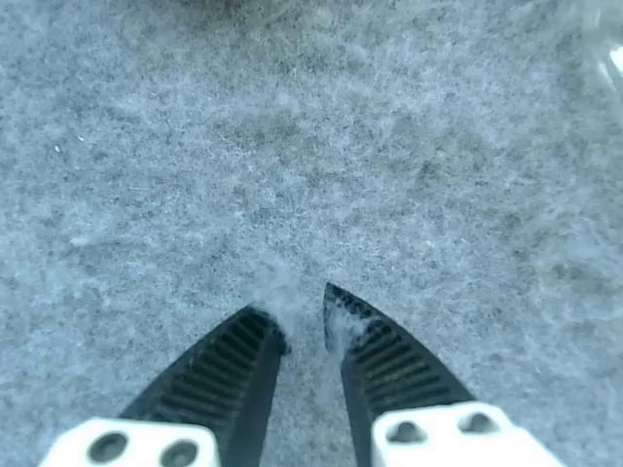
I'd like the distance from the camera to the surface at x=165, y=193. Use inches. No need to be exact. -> 5 in
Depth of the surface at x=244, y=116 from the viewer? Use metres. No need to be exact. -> 0.13 m
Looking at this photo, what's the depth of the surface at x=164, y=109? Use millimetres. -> 138 mm
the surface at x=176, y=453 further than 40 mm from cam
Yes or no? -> Yes
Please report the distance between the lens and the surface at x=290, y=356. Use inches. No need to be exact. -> 5 in
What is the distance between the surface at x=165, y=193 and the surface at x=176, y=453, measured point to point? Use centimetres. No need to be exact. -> 9 cm
